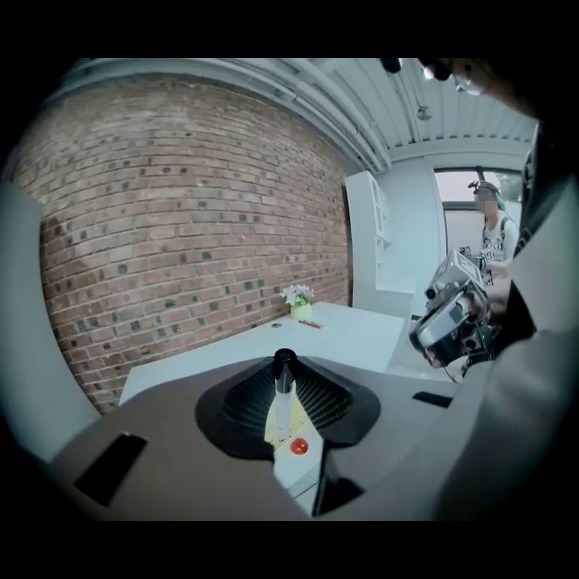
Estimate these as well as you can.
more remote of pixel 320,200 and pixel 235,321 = pixel 320,200
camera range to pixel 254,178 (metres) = 0.62
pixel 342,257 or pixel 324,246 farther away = pixel 342,257
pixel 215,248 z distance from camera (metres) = 0.56
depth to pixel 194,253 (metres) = 0.50
